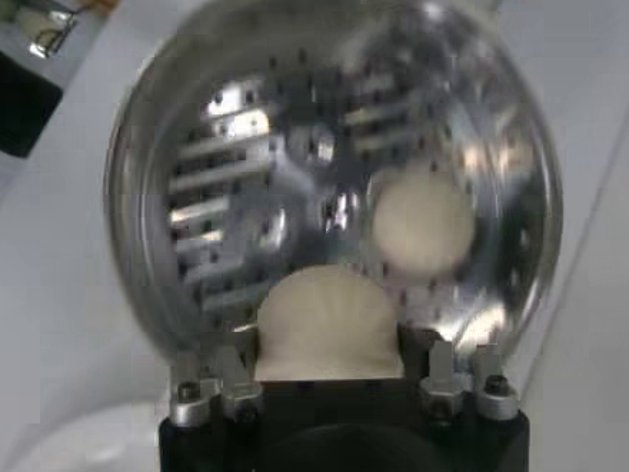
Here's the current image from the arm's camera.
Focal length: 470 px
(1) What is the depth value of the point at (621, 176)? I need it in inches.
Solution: 22.2 inches.
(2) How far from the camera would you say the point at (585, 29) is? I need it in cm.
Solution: 57.9 centimeters.
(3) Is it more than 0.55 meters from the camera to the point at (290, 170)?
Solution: No.
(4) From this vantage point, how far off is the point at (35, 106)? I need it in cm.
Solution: 94.9 centimeters.
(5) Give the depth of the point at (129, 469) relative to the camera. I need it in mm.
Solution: 458 millimeters.
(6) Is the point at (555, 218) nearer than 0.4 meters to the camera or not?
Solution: Yes.
